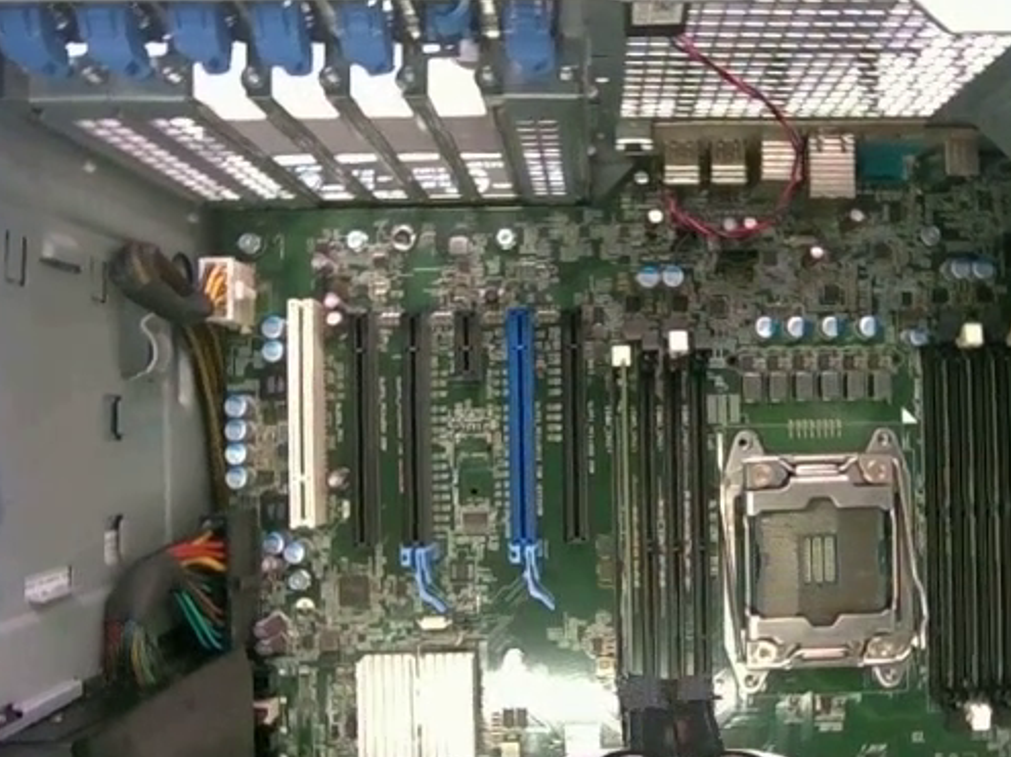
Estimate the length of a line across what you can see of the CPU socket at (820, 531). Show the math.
Physical span ≈ 8.5 cm
Endpoints: (815, 454), (829, 666)
Span in pixels = √((829 − 815)² + (666 − 454)²) = 212 px
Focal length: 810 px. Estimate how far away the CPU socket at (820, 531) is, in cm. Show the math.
Depth = focal length × physical span / span in pixels = 810 × 8.5 / 212 = 32.5 cm
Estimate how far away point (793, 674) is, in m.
0.325
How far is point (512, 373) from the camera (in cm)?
31.5
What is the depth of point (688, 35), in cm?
22.6
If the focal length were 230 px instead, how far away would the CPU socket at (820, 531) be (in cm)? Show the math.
Depth = focal length × physical span / span in pixels = 230 × 8.5 / 212 = 9.2 cm
